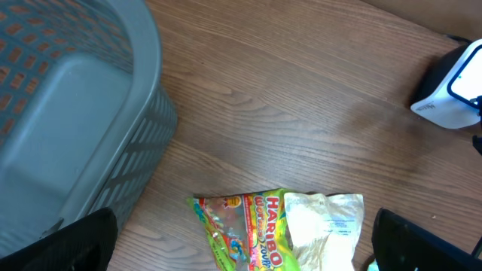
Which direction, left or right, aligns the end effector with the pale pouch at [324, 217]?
Right.
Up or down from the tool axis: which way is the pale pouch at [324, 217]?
Down.
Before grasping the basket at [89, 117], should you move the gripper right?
No.
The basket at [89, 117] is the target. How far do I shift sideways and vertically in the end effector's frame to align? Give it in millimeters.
269 mm left / 85 mm down.
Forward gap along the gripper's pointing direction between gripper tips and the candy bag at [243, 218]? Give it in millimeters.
223 mm.
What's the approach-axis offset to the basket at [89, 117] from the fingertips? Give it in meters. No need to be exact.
0.33 m.
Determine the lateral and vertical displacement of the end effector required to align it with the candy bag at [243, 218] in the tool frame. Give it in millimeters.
2 mm right / 217 mm down.
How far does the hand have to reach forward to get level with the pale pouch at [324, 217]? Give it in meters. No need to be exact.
0.22 m.
